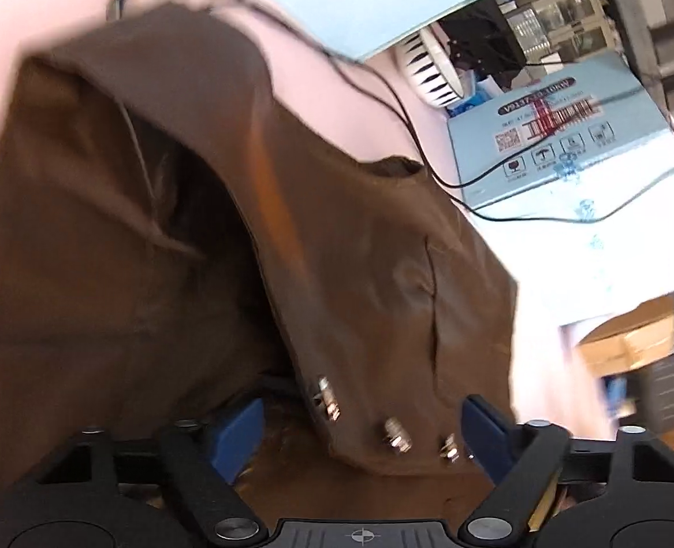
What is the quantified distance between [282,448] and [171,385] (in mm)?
55

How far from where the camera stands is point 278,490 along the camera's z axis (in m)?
0.16

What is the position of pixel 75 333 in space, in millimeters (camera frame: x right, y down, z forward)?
(-84, 17, 119)

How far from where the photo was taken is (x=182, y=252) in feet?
0.51

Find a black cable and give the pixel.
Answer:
(393, 101)

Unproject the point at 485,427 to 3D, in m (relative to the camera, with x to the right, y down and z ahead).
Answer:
(0.043, 0.045, 0.115)

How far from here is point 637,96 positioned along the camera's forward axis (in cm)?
36.7

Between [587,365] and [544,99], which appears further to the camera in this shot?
[587,365]

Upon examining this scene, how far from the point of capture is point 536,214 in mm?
467

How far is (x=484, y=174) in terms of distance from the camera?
46.7 cm

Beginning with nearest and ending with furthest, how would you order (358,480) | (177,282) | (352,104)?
1. (177,282)
2. (358,480)
3. (352,104)

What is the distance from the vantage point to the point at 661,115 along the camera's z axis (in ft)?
1.12

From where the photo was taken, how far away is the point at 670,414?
3.78 m

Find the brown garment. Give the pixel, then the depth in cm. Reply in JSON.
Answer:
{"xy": [132, 245], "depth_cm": 14.2}

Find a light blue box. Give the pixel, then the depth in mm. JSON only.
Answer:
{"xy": [554, 142], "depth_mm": 424}

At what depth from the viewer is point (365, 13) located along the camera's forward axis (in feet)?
0.97

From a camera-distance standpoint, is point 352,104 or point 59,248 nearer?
point 59,248

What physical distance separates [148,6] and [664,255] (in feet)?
2.29

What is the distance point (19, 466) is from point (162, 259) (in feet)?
0.29

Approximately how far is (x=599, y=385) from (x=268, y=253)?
1290mm
